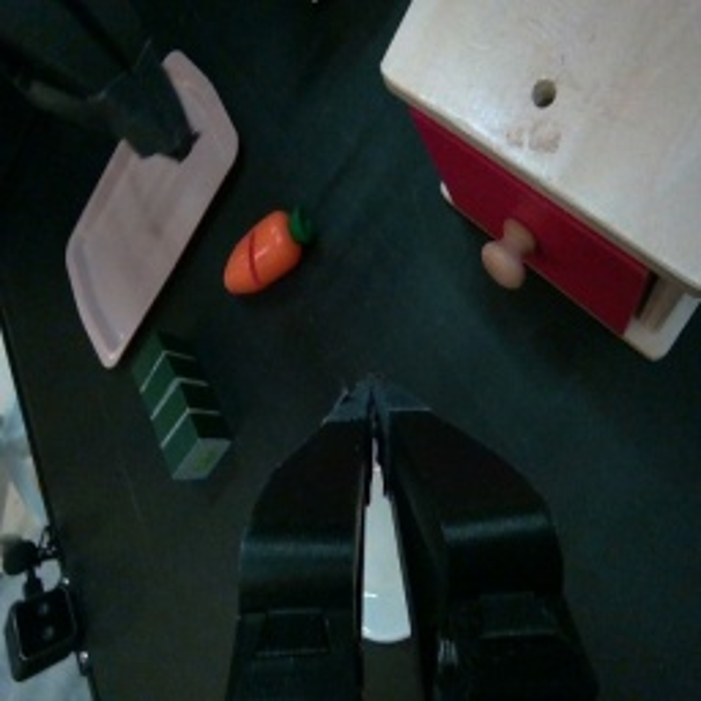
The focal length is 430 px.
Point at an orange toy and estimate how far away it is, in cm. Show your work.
Location: (261, 253)
Edges: (229, 285), (306, 220)
Size in pixels = √((306 - 229)² + (285 - 220)²) = 101 px
Actual size ≈ 7.5 cm
Distance = focal length × actual size / size in pixels = 430 × 7.5 / 101 = 31.9 cm
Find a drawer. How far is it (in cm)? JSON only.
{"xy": [562, 124], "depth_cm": 16.1}
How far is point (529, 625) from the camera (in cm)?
6.7
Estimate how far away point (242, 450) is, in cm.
35.1
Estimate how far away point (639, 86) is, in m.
0.151
